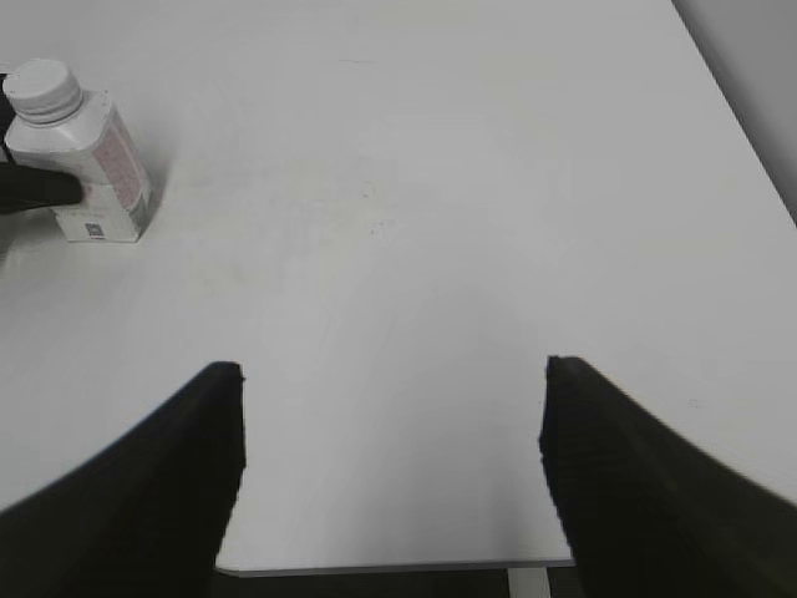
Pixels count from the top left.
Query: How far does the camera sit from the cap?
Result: Roughly 36.0 cm.
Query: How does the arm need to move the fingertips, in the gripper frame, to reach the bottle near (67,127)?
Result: 19.4 cm left; 0.0 cm up; 28.5 cm forward.
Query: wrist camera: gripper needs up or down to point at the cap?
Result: Up.
